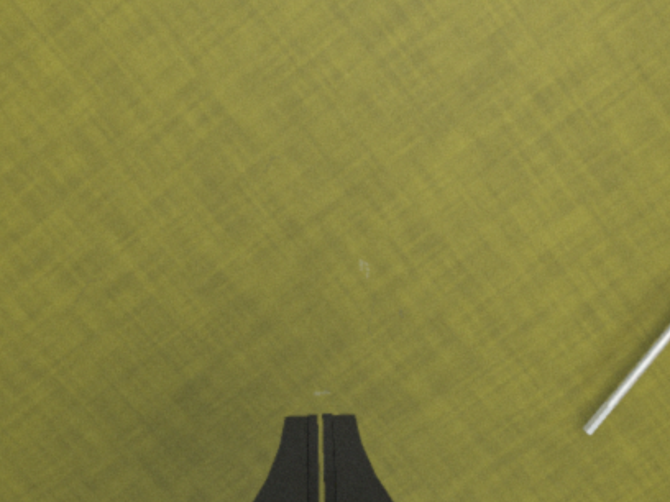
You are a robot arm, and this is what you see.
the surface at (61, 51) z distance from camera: 21.0 centimeters.
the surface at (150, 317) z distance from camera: 23.0 centimeters.
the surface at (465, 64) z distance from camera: 21.3 centimeters.
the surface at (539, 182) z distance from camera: 22.2 centimeters.
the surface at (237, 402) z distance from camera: 23.8 centimeters.
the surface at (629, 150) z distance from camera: 22.0 centimeters.
